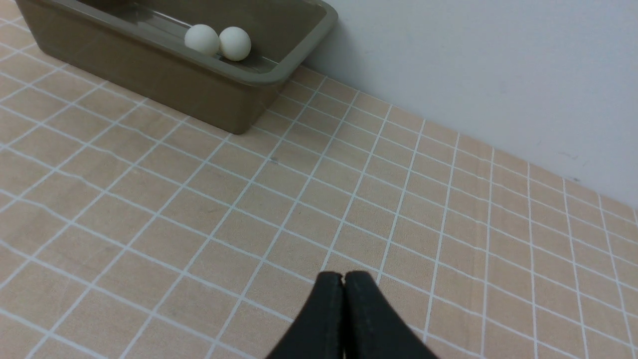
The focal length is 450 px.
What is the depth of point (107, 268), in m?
0.335
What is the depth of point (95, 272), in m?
0.330
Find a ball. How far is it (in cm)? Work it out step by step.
Position in the image: (236, 45)
Edge pixels: (220, 44), (250, 44)
Size in pixels = 250 − 220 = 30 px
True size ≈ 3.7 cm
Depth = focal length × true size ÷ size in pixels = 450 × 3.7 ÷ 30 = 55.5 cm
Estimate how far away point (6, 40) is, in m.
0.489
